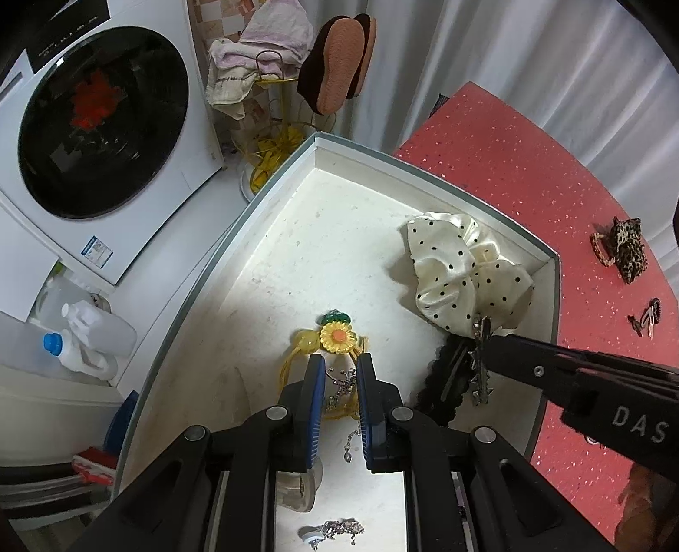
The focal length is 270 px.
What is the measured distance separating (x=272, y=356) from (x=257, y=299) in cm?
3.6

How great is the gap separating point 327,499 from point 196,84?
2.851 ft

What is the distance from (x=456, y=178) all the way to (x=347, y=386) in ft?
0.665

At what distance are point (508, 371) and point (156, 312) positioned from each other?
2.877ft

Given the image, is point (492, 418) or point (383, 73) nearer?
point (492, 418)

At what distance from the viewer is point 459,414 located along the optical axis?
0.445ft

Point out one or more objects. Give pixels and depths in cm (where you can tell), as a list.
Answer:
- leopard-print clip (627, 248)
- yellow sunflower hair tie (334, 339)
- thin silver chain (341, 389)
- shallow white tray (338, 235): 17.7 cm

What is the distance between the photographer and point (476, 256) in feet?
0.504

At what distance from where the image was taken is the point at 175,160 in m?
0.646

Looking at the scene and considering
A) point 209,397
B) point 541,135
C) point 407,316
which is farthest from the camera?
point 541,135

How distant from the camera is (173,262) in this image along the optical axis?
75.3 centimetres

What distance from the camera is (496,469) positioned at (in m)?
0.045

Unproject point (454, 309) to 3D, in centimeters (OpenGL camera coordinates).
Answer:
(6.3, -1.8, -13.8)

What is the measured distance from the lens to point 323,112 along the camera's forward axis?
505 mm

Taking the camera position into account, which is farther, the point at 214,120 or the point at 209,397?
the point at 214,120

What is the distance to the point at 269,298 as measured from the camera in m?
0.156

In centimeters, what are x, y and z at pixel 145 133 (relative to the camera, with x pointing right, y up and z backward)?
(-49.9, 38.0, -48.6)

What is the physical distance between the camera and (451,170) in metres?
0.224
